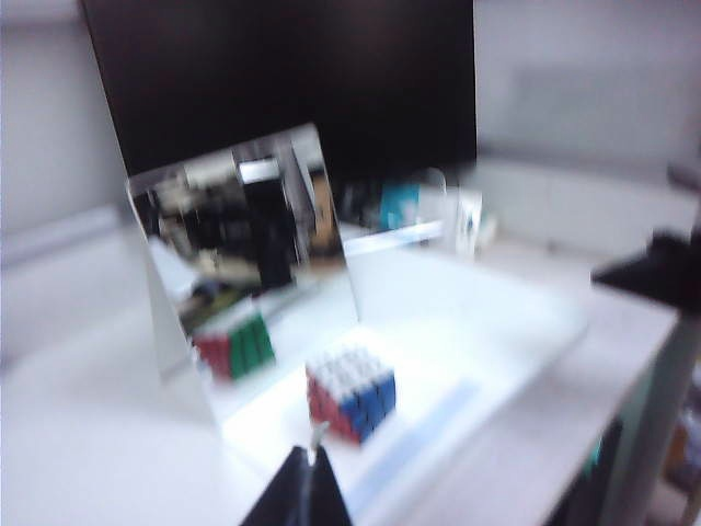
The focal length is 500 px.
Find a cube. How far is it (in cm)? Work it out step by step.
Position in the image: (352, 389)
Endpoints: (348, 349), (355, 442)
Size in the image = √((355 - 348)² + (442 - 349)²) = 93 px
True size ≈ 7.9 cm
Distance from the camera = focal length × true size / size in the image = 500 × 7.9 / 93 = 42.5 cm
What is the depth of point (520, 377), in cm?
48.8
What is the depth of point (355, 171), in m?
0.79
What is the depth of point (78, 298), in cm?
67.3
